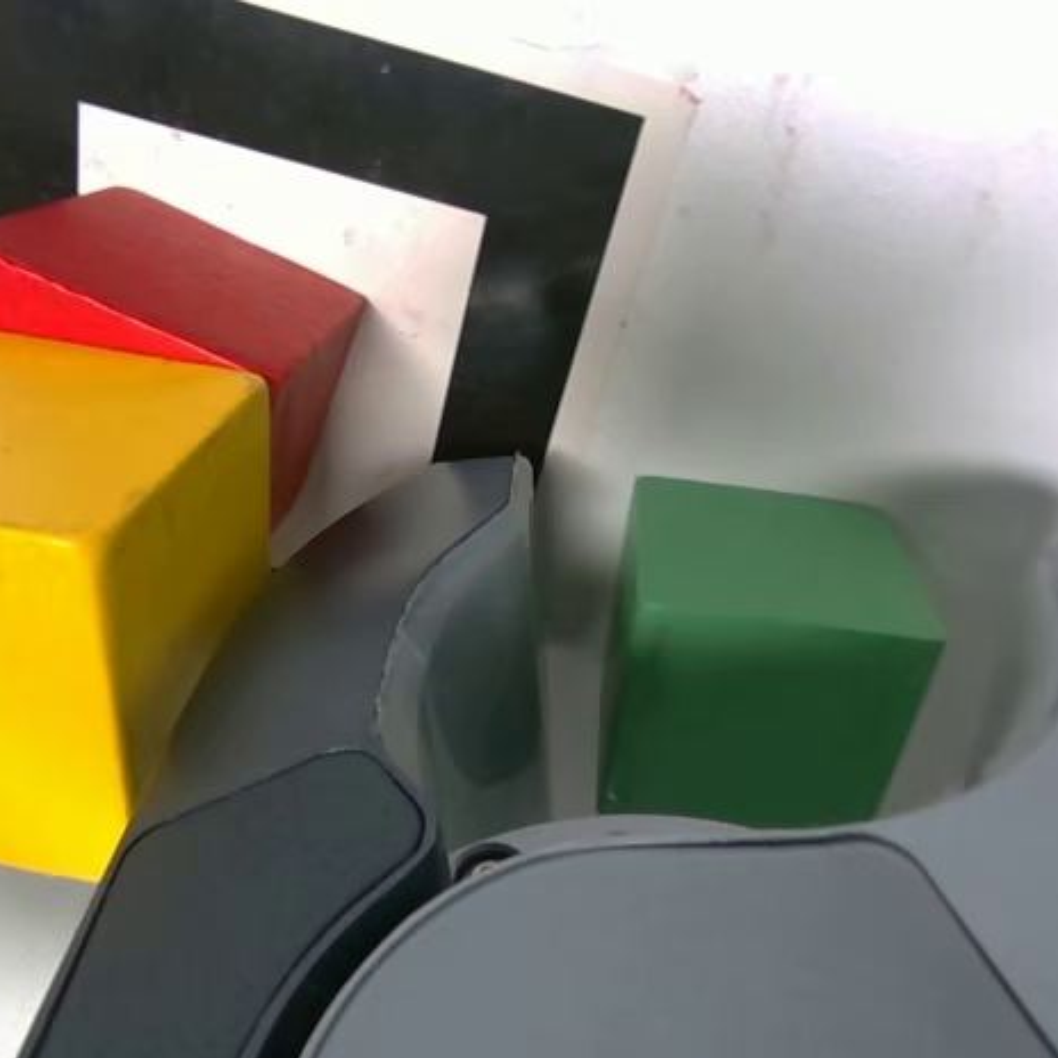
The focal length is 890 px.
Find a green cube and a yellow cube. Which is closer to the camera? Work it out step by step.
Green cube: pixel (778, 632), depth ≈ 11.4 cm
Yellow cube: pixel (33, 518), depth ≈ 7.3 cm
Depths: 7.3 < 11.4
Answer: yellow cube
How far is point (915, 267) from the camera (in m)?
0.128
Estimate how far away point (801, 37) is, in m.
0.116
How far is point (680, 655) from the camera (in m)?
0.116
